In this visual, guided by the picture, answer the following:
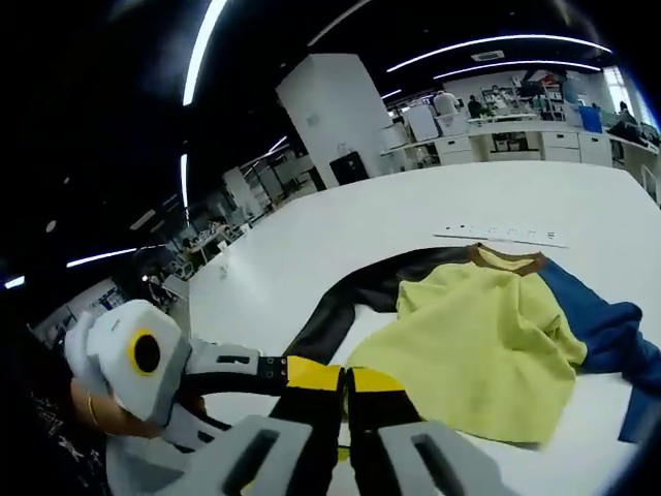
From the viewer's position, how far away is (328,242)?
65.8 centimetres

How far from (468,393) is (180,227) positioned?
19.895ft

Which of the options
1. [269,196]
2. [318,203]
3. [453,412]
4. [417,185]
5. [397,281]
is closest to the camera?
[453,412]

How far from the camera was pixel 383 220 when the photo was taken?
2.027ft

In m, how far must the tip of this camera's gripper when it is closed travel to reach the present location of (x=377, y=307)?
0.21

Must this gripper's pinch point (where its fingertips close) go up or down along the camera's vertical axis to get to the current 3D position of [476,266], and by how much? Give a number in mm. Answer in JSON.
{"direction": "up", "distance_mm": 54}

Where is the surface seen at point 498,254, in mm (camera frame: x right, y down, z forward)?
(260, -18, 295)

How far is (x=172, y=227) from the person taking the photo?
4.23m

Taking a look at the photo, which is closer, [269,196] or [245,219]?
[245,219]

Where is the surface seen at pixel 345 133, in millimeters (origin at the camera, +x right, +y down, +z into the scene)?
(43, -1645, 2367)

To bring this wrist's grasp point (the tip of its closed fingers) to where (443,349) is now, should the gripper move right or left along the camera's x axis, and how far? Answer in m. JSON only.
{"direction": "right", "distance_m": 0.096}

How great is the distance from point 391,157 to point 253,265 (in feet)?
7.99

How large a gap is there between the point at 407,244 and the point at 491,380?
339 millimetres

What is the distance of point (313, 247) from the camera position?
680 millimetres

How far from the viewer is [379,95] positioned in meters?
2.56

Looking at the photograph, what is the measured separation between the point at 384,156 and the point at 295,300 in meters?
2.66

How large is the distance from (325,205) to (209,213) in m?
5.11

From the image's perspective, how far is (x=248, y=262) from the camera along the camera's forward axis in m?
0.88

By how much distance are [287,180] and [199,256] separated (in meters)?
3.09

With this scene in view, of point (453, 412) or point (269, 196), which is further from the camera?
point (269, 196)

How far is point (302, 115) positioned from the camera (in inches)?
100.74

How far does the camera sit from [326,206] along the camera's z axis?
108.4 centimetres

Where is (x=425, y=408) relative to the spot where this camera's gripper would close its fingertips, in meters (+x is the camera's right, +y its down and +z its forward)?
(0.069, 0.084, 0.040)

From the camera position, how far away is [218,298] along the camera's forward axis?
0.70 metres

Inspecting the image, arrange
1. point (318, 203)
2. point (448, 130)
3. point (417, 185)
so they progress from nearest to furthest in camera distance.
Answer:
point (417, 185), point (318, 203), point (448, 130)

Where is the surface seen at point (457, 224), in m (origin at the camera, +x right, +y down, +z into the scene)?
(0.256, -0.090, 0.432)

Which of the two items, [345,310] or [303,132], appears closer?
[345,310]
